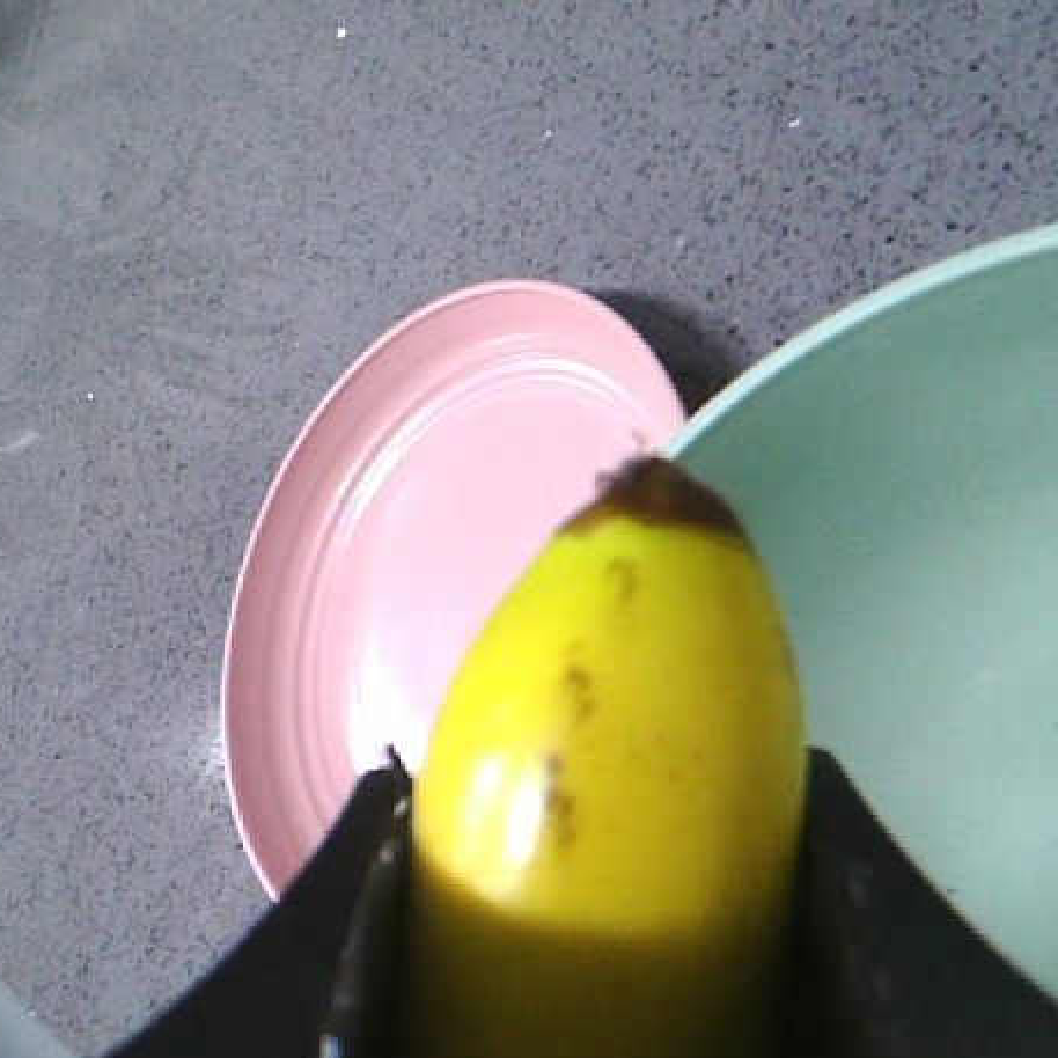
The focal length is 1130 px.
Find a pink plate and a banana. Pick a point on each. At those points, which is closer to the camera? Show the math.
Pink plate: pixel (471, 429), depth: about 36.5 cm
Banana: pixel (614, 776), depth: about 8.3 cm
Comparison: 8.3 < 36.5
Answer: banana
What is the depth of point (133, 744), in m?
0.466
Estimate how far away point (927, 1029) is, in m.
0.068
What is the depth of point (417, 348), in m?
0.370
